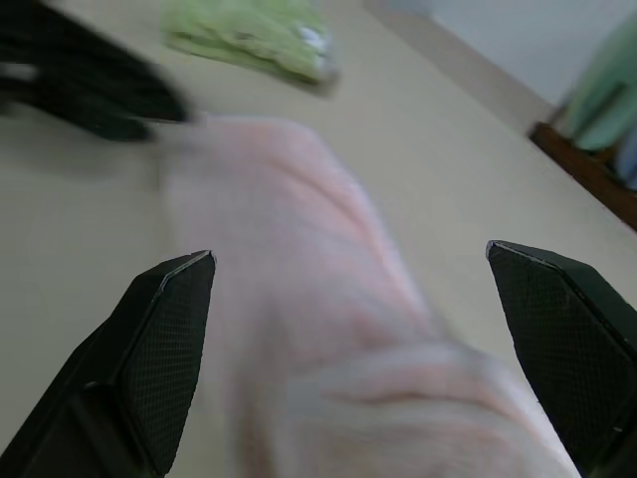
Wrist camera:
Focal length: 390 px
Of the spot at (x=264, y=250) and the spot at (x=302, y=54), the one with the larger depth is the spot at (x=302, y=54).
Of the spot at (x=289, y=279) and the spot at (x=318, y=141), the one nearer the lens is the spot at (x=289, y=279).
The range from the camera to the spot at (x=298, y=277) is 20.4 cm.
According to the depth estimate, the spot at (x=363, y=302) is 20.2 cm from the camera.
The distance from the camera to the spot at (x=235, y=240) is 21.0 cm.
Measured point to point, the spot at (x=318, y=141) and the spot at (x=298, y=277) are 12.6 cm apart.
